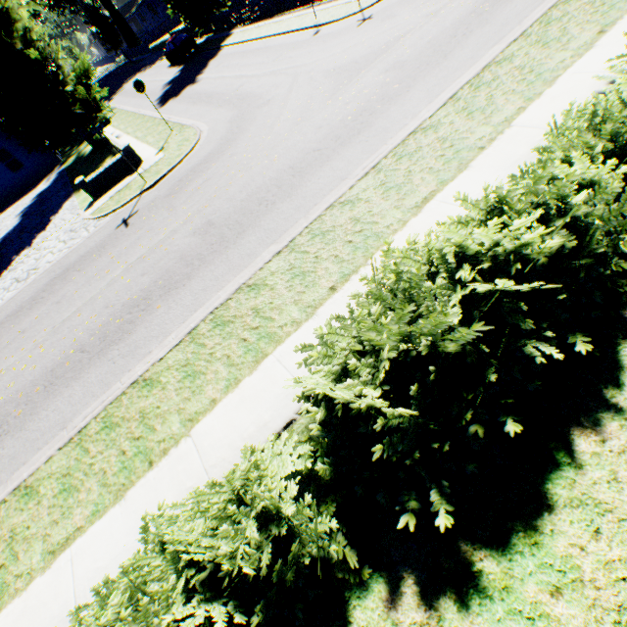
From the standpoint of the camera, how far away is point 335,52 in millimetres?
13086

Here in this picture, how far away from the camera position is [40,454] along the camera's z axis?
614cm

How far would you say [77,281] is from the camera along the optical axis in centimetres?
1008

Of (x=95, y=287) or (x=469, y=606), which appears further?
(x=95, y=287)

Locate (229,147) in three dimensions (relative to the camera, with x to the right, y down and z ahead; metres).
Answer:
(-3.10, -6.14, 11.59)

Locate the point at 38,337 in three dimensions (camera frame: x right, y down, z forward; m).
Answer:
(-7.84, 0.68, 8.95)

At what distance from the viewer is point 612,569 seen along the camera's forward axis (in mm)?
2582

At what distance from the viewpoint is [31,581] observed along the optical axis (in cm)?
450

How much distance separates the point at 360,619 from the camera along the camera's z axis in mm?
3006

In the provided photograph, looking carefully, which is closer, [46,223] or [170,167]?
[170,167]

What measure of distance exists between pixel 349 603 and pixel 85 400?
6251mm

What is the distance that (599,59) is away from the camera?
6.15 metres

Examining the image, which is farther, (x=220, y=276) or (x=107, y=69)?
(x=107, y=69)

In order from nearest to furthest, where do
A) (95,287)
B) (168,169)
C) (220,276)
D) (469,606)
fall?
1. (469,606)
2. (220,276)
3. (95,287)
4. (168,169)

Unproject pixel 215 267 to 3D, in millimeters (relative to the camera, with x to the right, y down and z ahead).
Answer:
(-2344, -1085, 7465)

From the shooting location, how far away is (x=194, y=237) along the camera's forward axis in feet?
28.6

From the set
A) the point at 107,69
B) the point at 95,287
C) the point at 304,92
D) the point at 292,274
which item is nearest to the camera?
the point at 292,274

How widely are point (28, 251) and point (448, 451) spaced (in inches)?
727

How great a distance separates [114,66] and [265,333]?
89.2m

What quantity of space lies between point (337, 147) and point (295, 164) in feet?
4.11

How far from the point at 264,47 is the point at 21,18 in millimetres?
12905

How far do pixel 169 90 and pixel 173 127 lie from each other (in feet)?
35.1

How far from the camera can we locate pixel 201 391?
5.29 m
